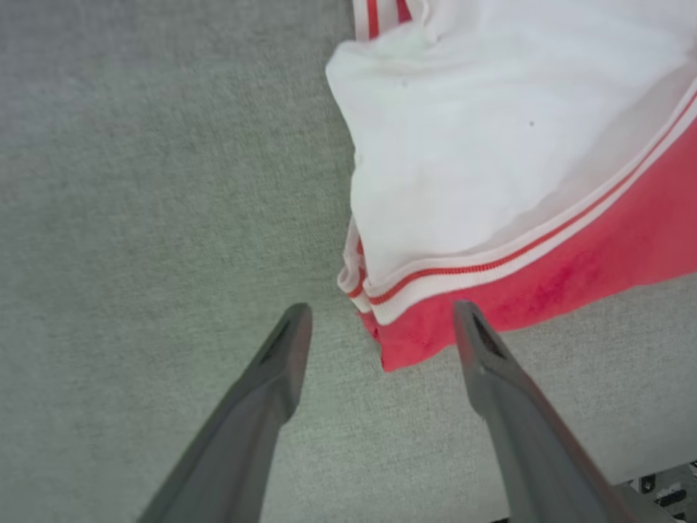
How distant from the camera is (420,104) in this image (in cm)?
12.9

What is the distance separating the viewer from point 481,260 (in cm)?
14.9

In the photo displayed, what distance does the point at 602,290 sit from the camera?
6.15 inches

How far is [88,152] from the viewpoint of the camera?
0.14m

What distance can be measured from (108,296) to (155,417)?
2.26 inches

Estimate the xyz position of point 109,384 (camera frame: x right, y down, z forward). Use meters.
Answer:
(-0.102, 0.053, 0.162)

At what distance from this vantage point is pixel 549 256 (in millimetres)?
151

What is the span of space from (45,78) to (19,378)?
123mm

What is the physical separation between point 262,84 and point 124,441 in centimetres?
16.4

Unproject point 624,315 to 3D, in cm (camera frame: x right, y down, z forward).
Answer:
(13.3, 2.6, 15.7)

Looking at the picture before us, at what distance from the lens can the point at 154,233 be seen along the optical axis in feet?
0.48

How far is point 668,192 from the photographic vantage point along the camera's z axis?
14.4cm

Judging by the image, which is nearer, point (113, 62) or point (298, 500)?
point (113, 62)

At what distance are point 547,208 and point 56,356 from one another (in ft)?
0.71

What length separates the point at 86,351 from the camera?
15.8 cm

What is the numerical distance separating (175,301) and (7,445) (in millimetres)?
106

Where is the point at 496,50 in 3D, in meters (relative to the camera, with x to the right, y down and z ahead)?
(0.054, -0.079, 0.123)

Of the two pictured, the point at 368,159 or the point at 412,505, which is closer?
the point at 368,159

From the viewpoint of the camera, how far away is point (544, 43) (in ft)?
0.41

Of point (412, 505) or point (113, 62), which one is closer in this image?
point (113, 62)

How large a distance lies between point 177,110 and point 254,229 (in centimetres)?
5.1
